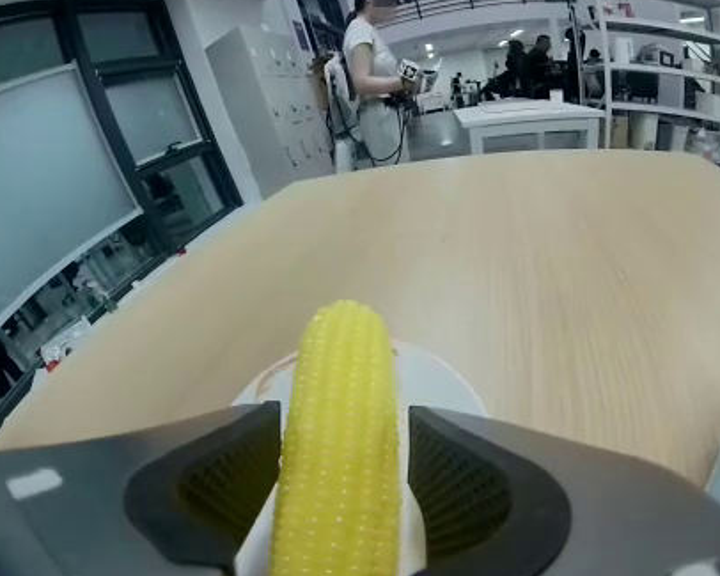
<question>I need to know which of pixel (x=249, y=208) and pixel (x=165, y=413) is farther from the camera. Answer in JSON.</question>
<answer>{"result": "pixel (x=249, y=208)"}</answer>
<question>camera to pixel (x=550, y=381) distance pls
Give it in m. Answer in JSON.</question>
<answer>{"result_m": 0.132}</answer>
<question>Distance between pixel (x=461, y=197) and pixel (x=172, y=140) please
Give it in m. Answer in JSON.</question>
<answer>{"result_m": 2.456}</answer>
<question>am i right that pixel (x=461, y=197) is further from camera than pixel (x=208, y=39)
Answer in JSON.</question>
<answer>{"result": false}</answer>
<question>How far from the camera would you say pixel (x=550, y=325) is (m)? Answer in JSON.</question>
<answer>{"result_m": 0.160}</answer>
